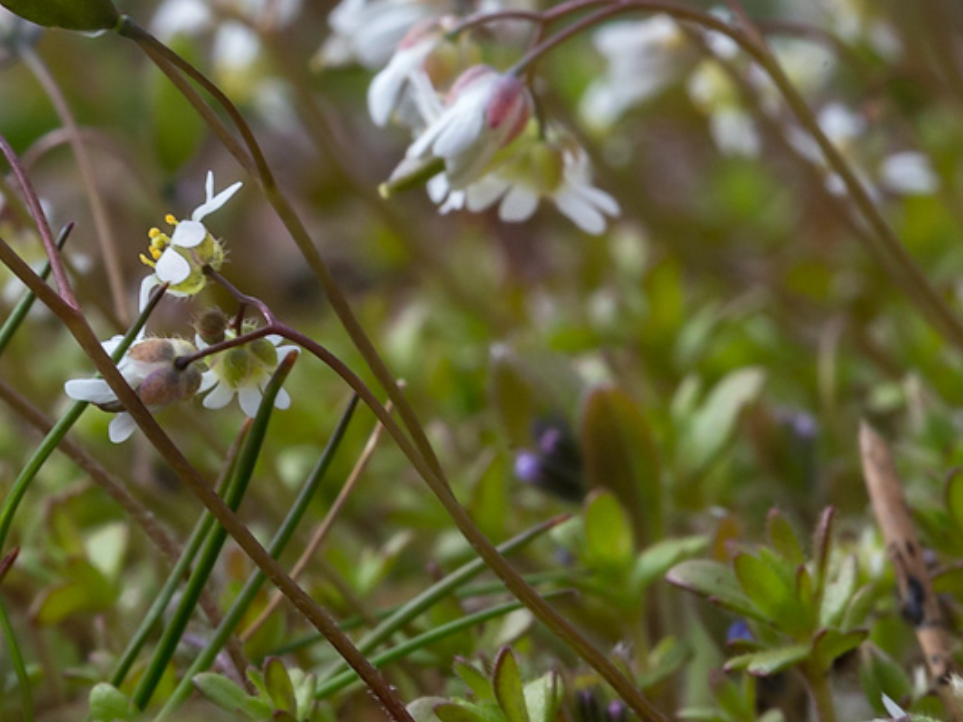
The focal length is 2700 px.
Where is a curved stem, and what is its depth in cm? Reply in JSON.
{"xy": [429, 456], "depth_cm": 8.0}
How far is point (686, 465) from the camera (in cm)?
10.0
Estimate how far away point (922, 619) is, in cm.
8.8
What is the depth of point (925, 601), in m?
0.088
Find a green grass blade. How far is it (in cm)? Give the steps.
Pixel: (216, 540)
Edges: (143, 706), (294, 353)
Size in pixels = √((294 − 143)² + (706 − 353)²) = 384 px
Physical size ≈ 1.1 cm
Depth = focal length × physical size ÷ size in pixels = 2700 × 1.1 ÷ 384 = 7.7 cm
